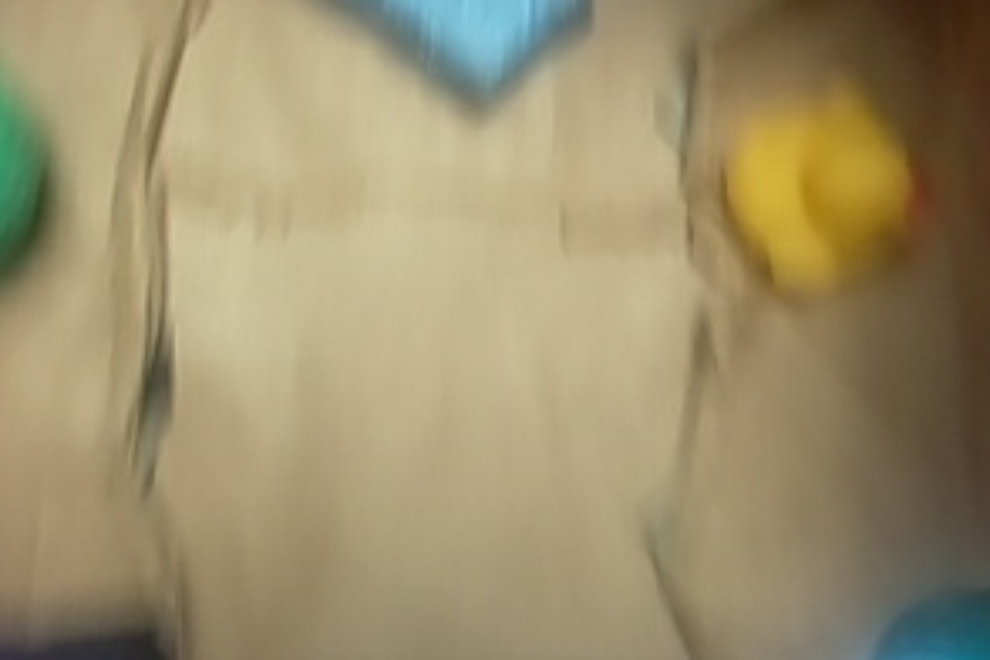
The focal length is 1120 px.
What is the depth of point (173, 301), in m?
0.21
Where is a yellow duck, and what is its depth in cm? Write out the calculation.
Location: (819, 176)
Edges: (738, 232), (904, 149)
Size in the image = sqrt((904 - 738)^2 + (232 - 149)^2) = 186 px
Real size ≈ 3.1 cm
Depth = focal length * real size / size in the image = 1120 * 3.1 / 186 = 18.7 cm
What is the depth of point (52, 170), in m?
0.21
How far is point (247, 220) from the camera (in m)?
0.21
